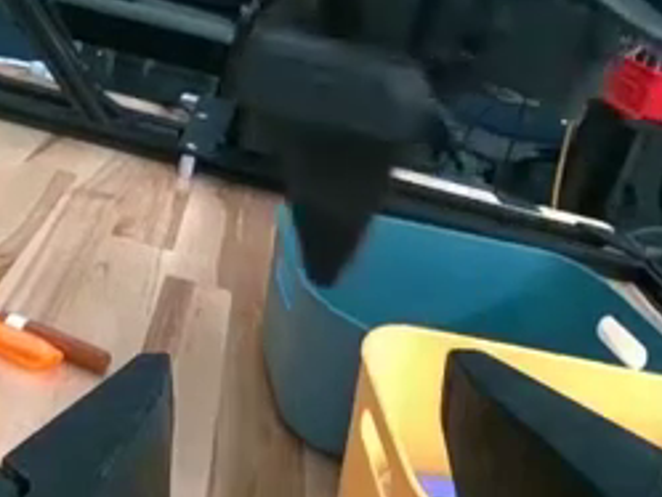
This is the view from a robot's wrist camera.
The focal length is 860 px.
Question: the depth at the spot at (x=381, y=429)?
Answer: approximately 321 millimetres

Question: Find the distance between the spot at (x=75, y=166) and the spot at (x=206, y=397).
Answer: approximately 309 millimetres

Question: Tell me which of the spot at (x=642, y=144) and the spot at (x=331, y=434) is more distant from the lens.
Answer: the spot at (x=642, y=144)

